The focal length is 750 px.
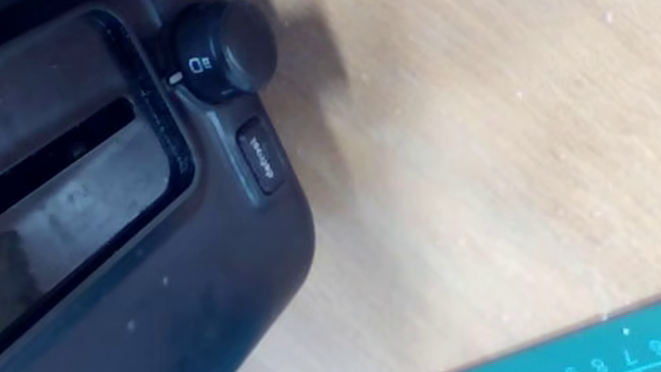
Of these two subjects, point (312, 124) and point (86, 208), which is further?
point (312, 124)

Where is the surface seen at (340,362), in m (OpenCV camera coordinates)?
(0.006, 0.101, 0.433)

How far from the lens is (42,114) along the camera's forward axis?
23.5 cm

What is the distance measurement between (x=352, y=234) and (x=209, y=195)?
114 mm

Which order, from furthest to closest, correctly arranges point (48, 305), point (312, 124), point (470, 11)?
point (312, 124)
point (470, 11)
point (48, 305)

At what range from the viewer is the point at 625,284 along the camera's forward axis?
0.319 m

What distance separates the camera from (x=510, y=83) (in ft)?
0.972

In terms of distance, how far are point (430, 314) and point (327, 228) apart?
0.067 meters

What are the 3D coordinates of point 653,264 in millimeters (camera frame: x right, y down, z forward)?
(130, 32, 309)

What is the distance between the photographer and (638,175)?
29.2 cm

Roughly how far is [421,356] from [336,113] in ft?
0.466

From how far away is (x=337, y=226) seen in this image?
1.246 feet

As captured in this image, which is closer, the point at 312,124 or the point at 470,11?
the point at 470,11

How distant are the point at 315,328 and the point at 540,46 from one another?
0.706 ft

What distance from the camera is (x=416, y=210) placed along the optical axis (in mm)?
351

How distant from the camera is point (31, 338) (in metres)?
0.220

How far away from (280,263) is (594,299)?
137 mm

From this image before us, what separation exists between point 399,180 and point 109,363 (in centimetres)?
15.8

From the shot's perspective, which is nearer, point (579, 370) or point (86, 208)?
point (86, 208)

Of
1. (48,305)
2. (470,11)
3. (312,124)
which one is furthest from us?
(312,124)

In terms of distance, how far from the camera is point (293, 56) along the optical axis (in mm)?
338

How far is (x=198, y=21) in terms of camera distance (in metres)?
0.274

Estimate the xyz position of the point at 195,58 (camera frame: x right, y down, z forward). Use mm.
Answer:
(-49, -46, 273)
